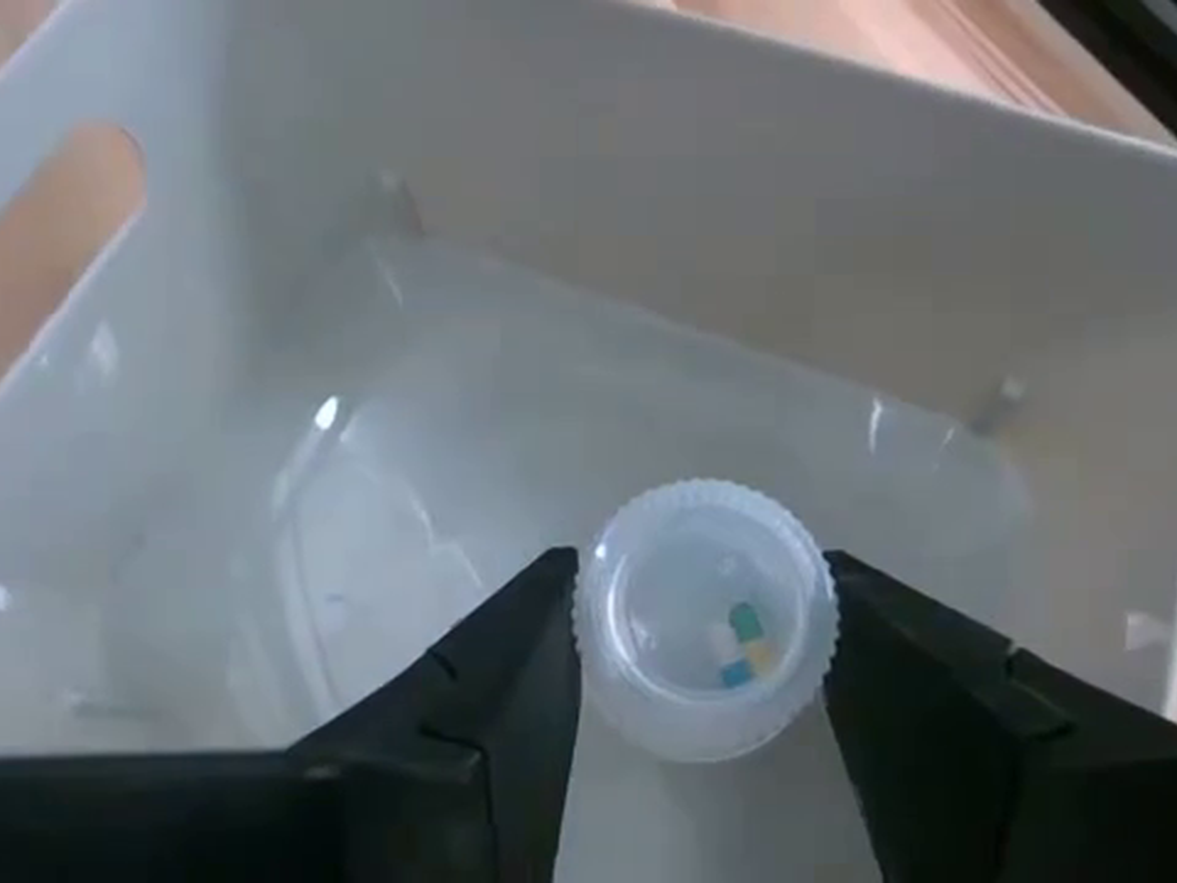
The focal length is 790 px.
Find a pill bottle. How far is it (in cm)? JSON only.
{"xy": [704, 616], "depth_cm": 9.4}
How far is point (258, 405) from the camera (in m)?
0.187
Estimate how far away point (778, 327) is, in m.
0.176
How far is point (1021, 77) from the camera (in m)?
0.242
